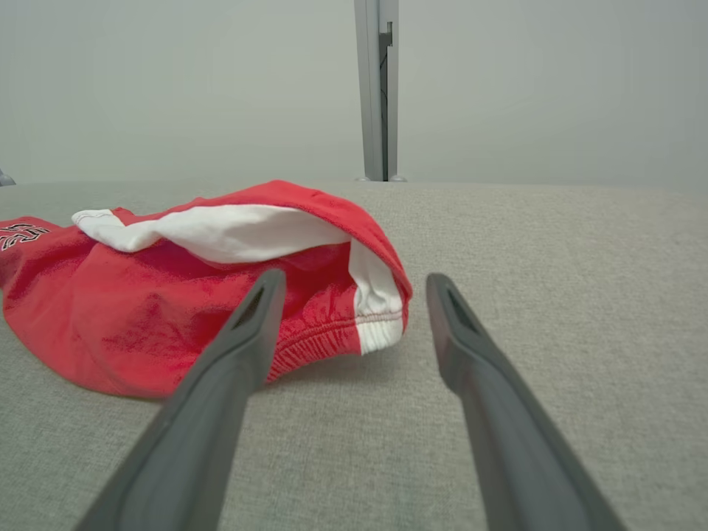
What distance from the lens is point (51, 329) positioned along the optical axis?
0.21m

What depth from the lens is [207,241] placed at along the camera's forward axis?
0.16 meters

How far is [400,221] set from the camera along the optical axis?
1.044 ft

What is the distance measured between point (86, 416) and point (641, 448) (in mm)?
268

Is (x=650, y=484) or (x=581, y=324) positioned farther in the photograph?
(x=581, y=324)

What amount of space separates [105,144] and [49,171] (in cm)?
21.5

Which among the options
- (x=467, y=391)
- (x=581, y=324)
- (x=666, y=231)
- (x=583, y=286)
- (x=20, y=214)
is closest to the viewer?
(x=467, y=391)

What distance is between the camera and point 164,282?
18.6 cm

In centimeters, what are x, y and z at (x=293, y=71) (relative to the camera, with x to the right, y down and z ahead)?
(-10.4, -33.6, 61.8)

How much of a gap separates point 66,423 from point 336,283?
6.24 inches

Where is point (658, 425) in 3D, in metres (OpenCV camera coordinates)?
(0.141, 0.074, 0.160)

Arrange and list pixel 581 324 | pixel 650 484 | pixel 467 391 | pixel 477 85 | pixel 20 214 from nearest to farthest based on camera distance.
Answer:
pixel 467 391
pixel 650 484
pixel 581 324
pixel 20 214
pixel 477 85

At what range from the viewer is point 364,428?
0.17m

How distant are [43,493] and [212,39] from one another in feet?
2.23

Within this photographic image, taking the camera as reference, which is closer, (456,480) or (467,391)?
(467,391)

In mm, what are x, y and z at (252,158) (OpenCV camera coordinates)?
(-204, -215, 726)

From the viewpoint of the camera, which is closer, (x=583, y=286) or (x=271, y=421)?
(x=271, y=421)

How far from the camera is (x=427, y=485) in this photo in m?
0.15

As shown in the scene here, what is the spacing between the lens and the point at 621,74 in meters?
0.53

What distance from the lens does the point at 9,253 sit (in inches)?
9.30

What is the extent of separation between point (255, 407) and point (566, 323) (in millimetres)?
181

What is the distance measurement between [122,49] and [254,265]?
0.73 m

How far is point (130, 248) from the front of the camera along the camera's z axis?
0.647ft
